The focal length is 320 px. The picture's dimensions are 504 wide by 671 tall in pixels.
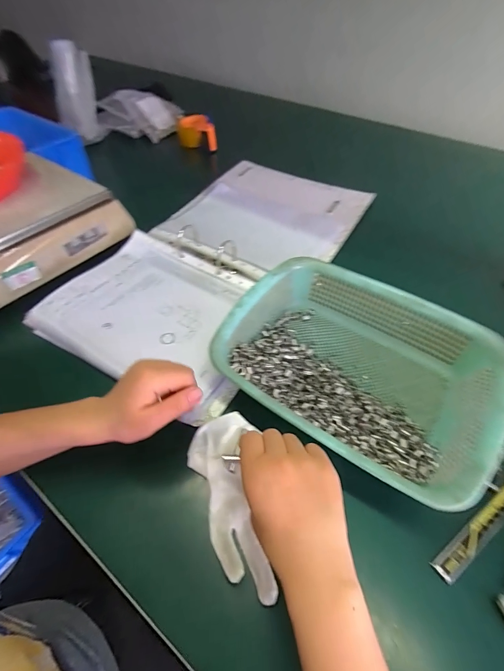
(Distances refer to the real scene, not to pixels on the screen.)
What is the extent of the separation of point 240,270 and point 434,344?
31.1 centimetres

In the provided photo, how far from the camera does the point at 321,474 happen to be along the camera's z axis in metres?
0.244

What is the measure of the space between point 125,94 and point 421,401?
98.1cm

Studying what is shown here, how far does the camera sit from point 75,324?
0.447 m

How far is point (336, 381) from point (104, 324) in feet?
1.066

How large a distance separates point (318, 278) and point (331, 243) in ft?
0.605

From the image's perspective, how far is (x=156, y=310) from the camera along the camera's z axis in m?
0.469

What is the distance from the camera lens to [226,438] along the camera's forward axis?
367 millimetres

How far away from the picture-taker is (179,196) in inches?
34.72

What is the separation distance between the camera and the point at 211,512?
1.040 ft

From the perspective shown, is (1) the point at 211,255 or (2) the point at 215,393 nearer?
(2) the point at 215,393

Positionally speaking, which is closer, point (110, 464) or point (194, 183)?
point (110, 464)

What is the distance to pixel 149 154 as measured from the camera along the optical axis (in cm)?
84.4

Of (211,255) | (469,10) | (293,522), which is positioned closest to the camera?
(293,522)

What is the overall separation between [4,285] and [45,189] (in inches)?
6.55

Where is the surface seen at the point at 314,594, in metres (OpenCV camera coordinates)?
(0.040, 0.166, 0.203)

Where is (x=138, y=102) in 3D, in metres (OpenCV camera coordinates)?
(-0.292, -0.599, 0.819)

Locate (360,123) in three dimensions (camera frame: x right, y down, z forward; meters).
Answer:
(0.309, -0.605, 0.908)

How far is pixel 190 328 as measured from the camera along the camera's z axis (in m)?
0.454

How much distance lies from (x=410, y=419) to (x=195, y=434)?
257 millimetres

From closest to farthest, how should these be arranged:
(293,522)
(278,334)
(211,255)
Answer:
(293,522) < (278,334) < (211,255)

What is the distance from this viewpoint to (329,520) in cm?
22.4

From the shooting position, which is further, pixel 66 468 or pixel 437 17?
pixel 437 17
